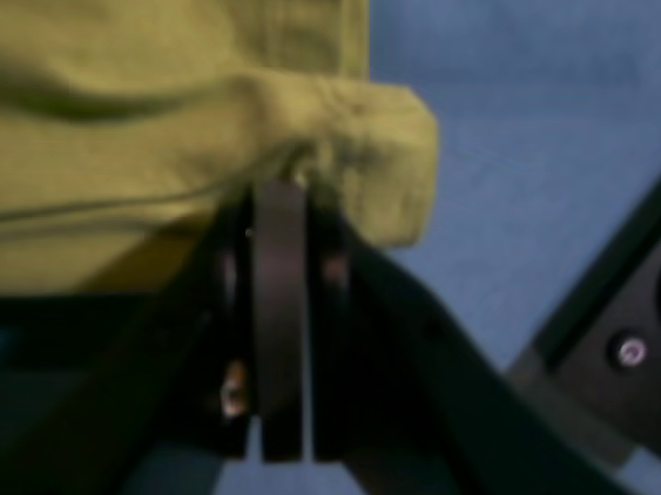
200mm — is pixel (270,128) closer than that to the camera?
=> Yep
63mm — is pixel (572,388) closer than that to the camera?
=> Nope
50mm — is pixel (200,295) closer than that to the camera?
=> Nope
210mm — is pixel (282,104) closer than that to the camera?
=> Yep
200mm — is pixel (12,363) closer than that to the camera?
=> Yep
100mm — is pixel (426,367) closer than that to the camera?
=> Yep
